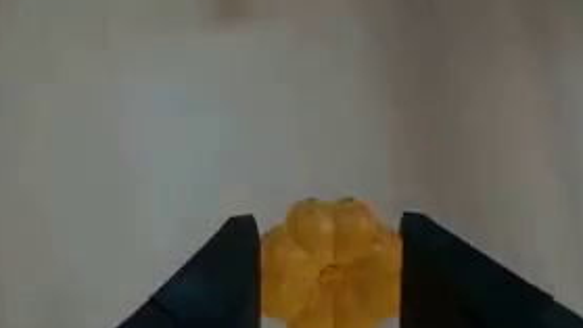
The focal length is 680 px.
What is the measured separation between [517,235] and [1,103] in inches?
5.79

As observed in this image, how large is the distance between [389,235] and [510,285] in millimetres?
25

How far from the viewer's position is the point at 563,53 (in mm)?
203

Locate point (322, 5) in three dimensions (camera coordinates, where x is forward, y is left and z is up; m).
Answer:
(0.199, -0.009, 0.047)

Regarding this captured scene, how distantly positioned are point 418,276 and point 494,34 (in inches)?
5.17

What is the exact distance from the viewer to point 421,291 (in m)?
0.09

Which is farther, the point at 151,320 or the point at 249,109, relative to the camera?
the point at 249,109

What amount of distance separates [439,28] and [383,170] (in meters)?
0.05

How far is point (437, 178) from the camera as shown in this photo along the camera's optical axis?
0.19 metres

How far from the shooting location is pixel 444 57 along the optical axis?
0.20m

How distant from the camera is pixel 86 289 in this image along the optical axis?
178mm

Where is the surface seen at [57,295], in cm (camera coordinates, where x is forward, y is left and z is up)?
(17.7, 6.1, -3.4)

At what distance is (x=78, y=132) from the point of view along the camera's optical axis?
185mm

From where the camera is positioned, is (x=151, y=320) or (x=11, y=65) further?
(x=11, y=65)

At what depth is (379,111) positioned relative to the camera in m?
0.20

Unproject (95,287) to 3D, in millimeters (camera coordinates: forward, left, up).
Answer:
(178, 52, -32)

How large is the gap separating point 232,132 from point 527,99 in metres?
0.09

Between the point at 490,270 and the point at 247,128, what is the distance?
0.370ft

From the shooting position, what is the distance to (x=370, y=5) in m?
0.20

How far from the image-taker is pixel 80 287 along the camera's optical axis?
0.18 metres
